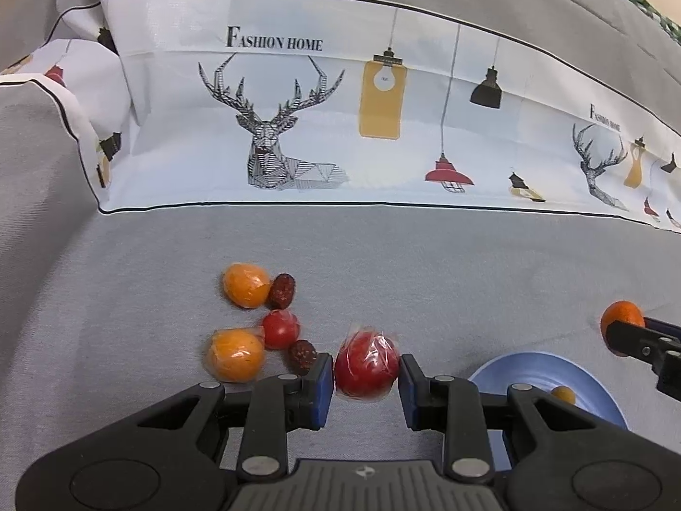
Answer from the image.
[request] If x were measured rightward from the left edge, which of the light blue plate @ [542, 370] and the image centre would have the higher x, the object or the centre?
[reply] the object
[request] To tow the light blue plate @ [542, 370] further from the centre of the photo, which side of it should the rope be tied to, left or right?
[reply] right
